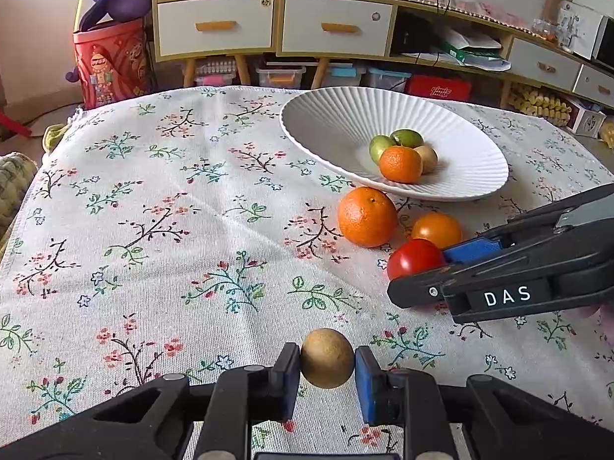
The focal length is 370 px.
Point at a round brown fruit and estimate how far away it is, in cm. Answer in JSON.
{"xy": [327, 353], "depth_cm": 14.3}
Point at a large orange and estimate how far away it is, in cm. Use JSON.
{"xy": [366, 212], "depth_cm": 23.8}
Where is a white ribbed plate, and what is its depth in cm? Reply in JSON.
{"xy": [333, 125], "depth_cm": 33.7}
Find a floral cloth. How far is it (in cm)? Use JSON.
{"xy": [176, 239], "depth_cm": 23.7}
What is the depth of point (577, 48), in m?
1.22
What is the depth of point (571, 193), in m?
0.37
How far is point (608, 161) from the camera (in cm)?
135.7
